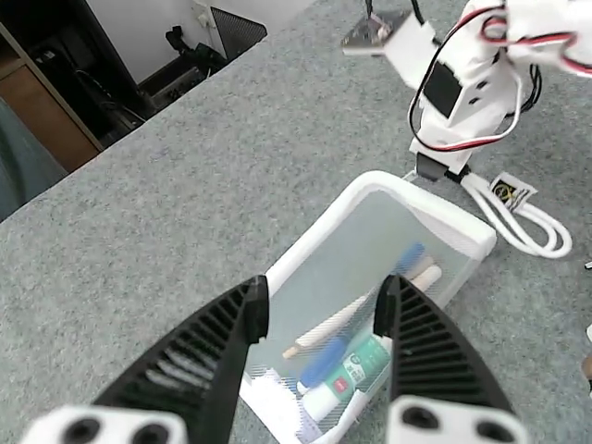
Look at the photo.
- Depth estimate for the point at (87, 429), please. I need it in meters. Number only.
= 0.072
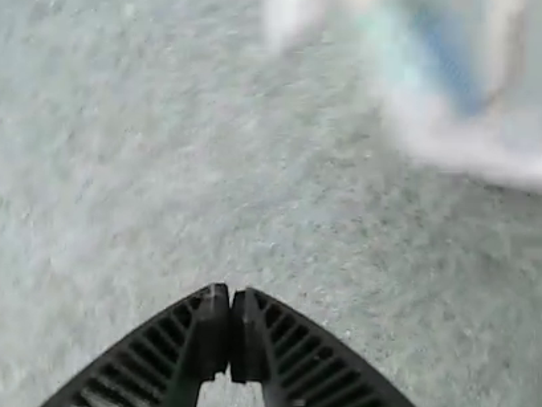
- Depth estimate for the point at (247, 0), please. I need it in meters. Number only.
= 0.364
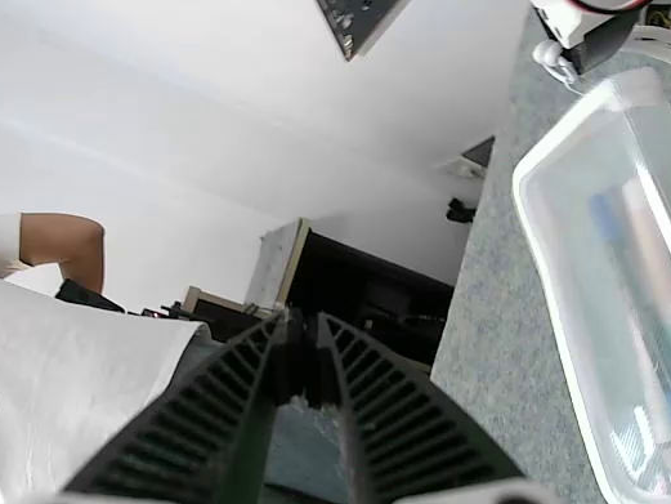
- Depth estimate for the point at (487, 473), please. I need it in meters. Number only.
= 0.087
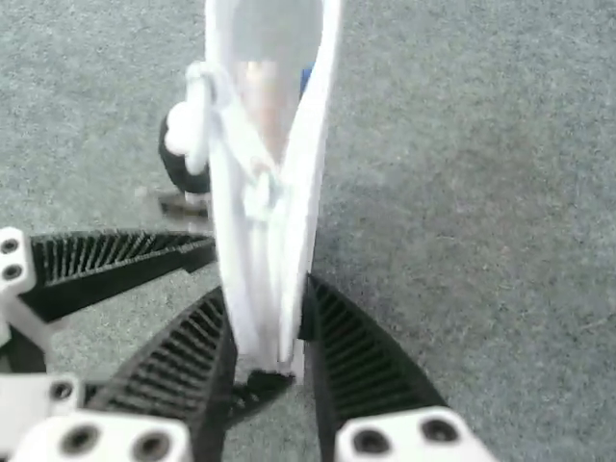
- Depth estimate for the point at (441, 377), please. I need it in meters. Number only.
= 0.279
